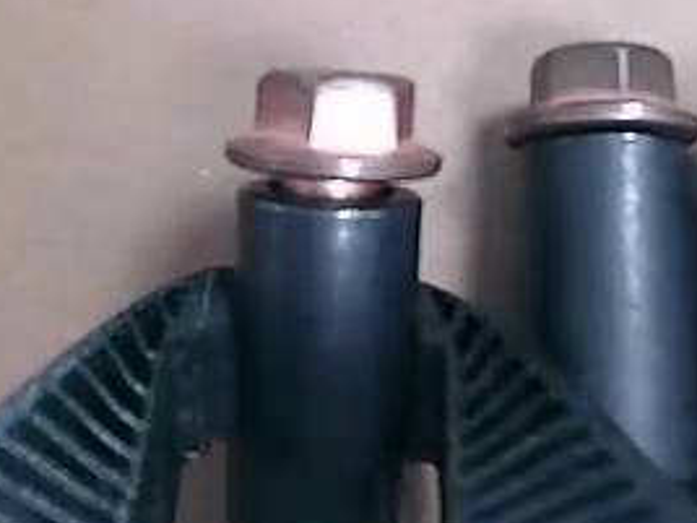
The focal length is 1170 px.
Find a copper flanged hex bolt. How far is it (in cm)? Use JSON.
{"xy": [328, 134], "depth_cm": 11.6}
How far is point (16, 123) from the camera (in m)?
0.153
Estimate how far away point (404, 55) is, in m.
0.146
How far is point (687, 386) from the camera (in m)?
0.118
